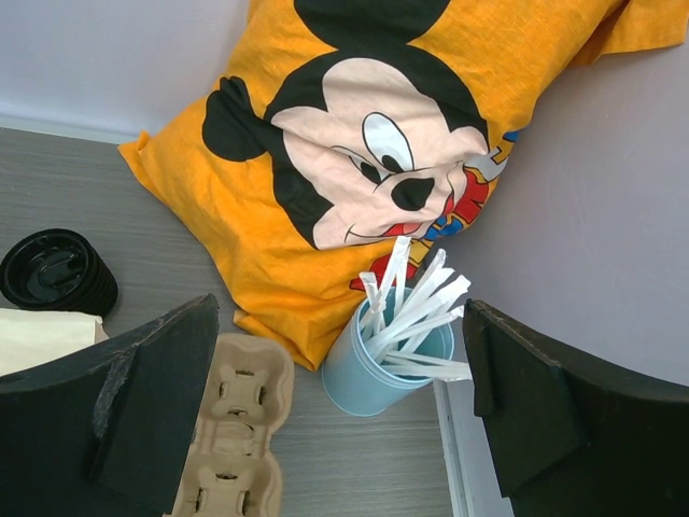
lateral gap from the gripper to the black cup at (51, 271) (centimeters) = 31 to the left
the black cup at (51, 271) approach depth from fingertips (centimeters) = 19
